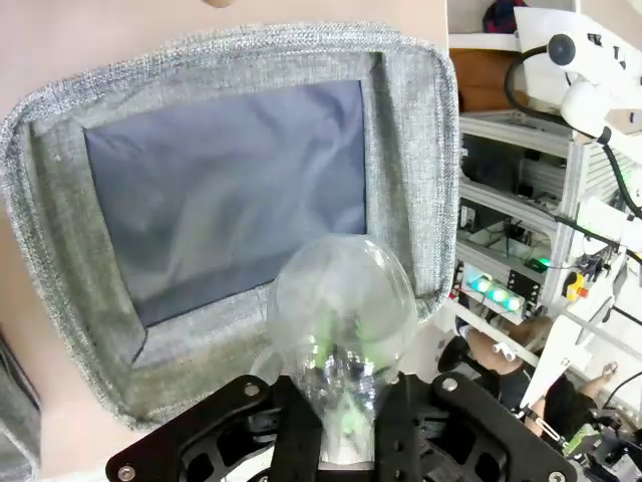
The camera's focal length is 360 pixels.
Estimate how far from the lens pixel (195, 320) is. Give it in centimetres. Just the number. 27.8
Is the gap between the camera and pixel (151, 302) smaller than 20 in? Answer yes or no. yes
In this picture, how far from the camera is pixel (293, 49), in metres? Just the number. 0.183
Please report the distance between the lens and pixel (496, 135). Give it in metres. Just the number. 1.216
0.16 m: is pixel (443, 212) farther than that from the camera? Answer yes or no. yes
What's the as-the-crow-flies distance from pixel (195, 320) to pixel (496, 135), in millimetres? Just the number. 1288
